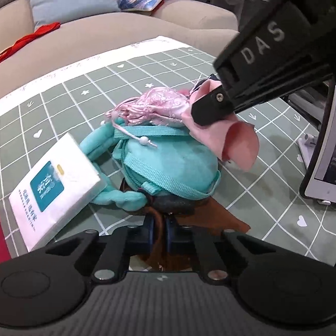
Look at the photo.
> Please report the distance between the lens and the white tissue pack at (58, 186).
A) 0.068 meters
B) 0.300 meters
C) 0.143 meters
C
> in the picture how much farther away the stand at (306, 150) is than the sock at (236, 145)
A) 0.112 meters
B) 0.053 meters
A
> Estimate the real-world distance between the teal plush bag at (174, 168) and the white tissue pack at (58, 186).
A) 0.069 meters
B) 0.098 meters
B
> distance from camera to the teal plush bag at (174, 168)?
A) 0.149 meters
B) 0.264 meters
A
